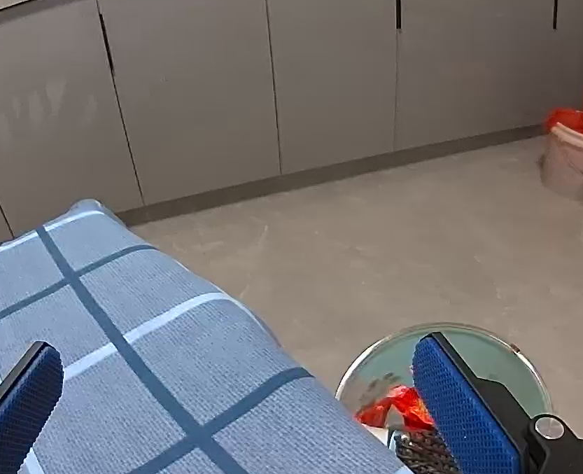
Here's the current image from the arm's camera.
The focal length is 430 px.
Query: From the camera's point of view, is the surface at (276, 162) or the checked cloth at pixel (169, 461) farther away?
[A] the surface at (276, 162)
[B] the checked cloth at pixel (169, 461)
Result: A
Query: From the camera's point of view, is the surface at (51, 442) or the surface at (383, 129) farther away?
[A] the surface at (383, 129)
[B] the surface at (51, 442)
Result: A
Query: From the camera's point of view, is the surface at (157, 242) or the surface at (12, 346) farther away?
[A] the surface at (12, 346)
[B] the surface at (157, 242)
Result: B
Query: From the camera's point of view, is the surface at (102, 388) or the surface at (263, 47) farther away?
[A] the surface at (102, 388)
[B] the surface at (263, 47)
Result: B
